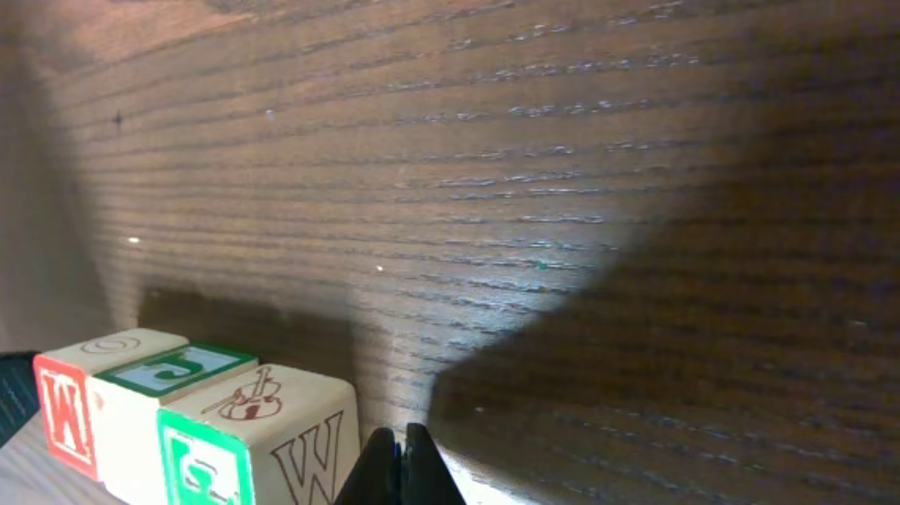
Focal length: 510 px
### How far is the wooden block near 67,365 displaced sideways from the gripper fingers, in cm?
left 7.9

### How far is the green block near 207,463 from my fingertips, in cm?
3.4

### From where this photo was taken, how far away is the wooden block near 67,365, in cm?
12.5

